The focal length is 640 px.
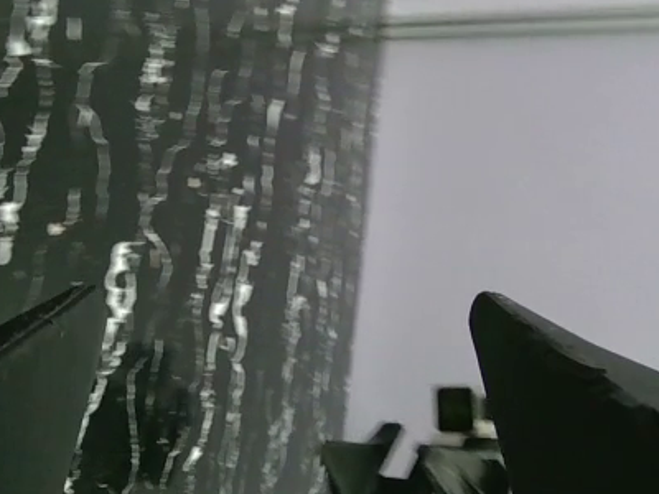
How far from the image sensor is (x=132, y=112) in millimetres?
345

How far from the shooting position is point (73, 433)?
0.416ft

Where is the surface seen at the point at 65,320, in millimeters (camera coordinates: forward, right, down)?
(120, -50, 14)

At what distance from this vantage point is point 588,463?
9.5cm

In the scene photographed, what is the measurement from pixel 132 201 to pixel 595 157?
757 millimetres

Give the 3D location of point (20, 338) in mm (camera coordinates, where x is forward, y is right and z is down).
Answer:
(104, -51, 15)

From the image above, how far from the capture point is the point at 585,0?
3.040ft

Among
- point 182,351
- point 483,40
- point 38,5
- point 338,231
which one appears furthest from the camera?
point 483,40

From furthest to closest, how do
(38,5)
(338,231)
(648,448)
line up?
1. (338,231)
2. (38,5)
3. (648,448)

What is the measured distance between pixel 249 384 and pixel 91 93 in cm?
29.8

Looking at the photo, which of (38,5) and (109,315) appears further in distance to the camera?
(109,315)

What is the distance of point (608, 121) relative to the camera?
927 mm

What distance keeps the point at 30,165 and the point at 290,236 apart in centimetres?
35.1

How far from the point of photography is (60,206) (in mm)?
294

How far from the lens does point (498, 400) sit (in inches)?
5.33

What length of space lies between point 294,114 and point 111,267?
1.005 ft

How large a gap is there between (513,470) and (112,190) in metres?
0.265

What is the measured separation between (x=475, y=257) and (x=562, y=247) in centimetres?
11.9

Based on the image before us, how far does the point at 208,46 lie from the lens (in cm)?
42.5

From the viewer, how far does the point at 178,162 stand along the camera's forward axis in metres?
0.397

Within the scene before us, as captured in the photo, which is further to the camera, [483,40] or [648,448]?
[483,40]

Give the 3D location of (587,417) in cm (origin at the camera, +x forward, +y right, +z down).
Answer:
(9.6, 3.7, 2.5)
